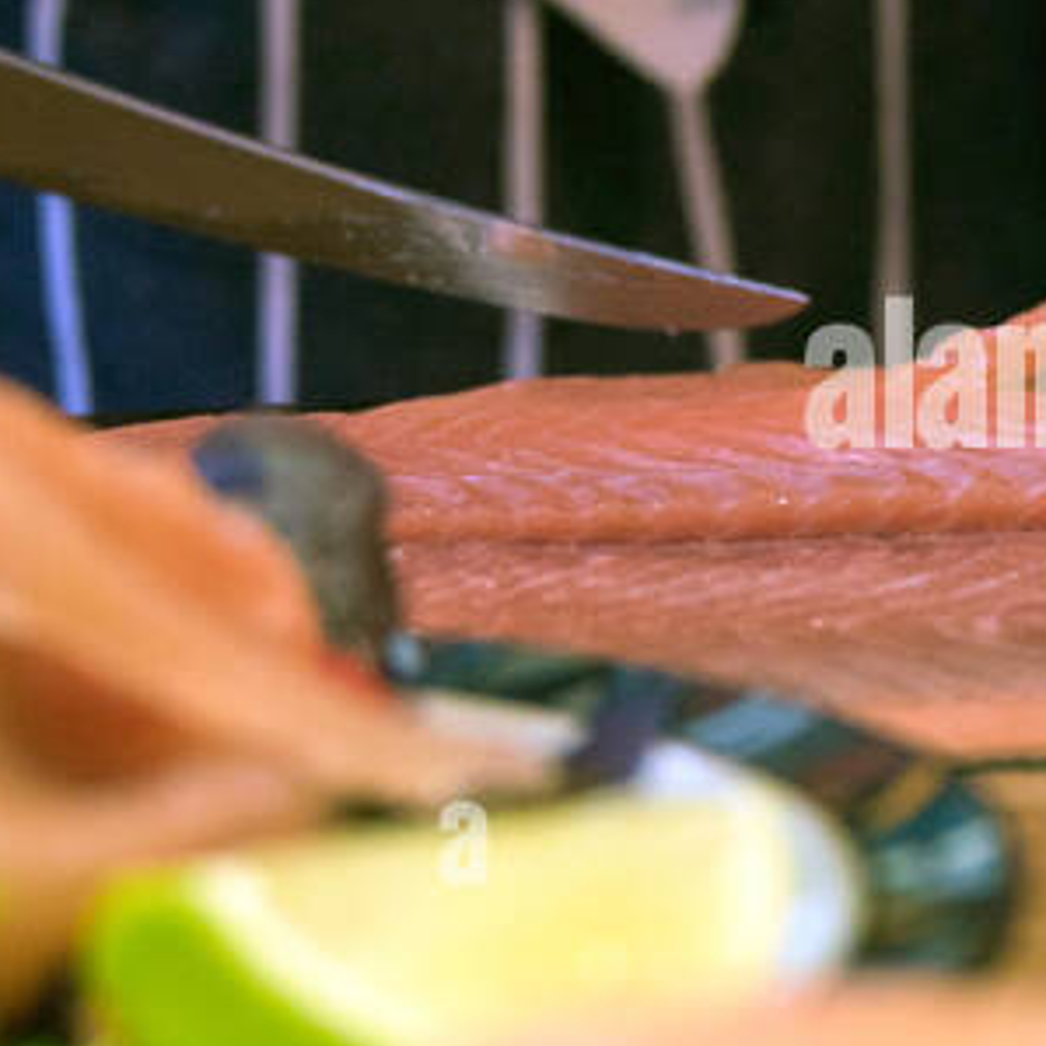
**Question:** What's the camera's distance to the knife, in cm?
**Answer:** Estimated at 97.8 cm.

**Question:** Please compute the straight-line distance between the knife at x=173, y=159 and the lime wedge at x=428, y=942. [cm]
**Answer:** Looks like 25.9 cm.

